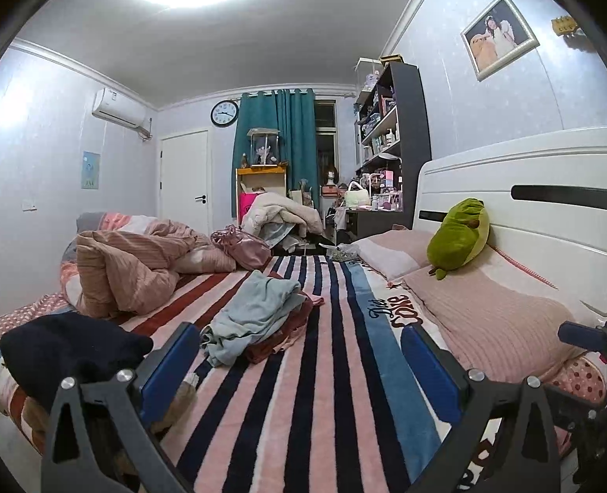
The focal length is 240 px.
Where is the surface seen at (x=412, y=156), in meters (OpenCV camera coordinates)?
(0.798, -0.666, 1.549)

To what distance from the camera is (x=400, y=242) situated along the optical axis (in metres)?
1.213

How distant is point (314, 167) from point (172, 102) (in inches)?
102.22

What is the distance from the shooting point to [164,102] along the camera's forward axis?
2.847 meters

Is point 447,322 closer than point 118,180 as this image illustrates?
Yes

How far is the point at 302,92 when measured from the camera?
2937 millimetres

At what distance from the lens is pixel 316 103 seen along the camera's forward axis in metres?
3.093

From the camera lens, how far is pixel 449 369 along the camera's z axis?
72 mm

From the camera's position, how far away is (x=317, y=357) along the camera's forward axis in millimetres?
481

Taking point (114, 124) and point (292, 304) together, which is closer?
point (292, 304)

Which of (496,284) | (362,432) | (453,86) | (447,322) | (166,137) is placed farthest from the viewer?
(166,137)

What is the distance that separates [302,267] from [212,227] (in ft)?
7.938

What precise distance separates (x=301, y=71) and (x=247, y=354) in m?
3.390

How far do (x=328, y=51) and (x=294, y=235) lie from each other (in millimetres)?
2261

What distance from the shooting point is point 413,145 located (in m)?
1.537

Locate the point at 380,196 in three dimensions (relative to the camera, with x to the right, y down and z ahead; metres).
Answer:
(0.703, -0.455, 2.075)

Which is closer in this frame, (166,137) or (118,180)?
(118,180)

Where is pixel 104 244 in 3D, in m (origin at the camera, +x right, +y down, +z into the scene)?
(-0.583, -0.013, 0.527)

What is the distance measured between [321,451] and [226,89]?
12.894 feet

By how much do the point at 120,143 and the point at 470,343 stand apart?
3619mm

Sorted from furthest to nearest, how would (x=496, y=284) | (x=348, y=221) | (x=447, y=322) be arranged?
(x=348, y=221), (x=496, y=284), (x=447, y=322)

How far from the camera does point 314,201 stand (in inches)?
123.26

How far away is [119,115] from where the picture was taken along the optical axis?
78.00 inches
